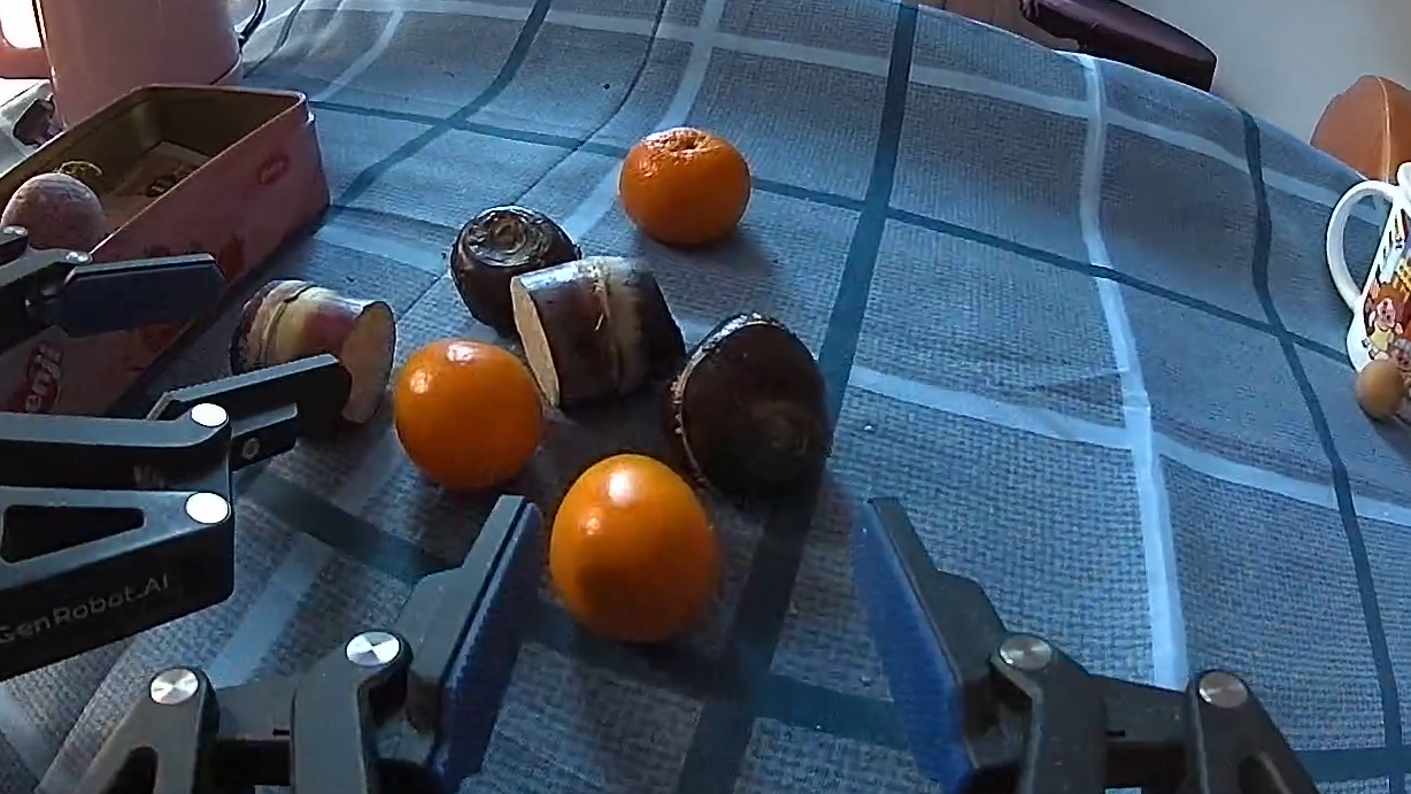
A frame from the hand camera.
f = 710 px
Quick check: the large orange at [637, 568] wider than 5.3 cm?
No

